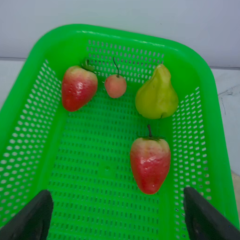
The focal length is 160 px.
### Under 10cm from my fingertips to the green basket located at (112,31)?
Nope

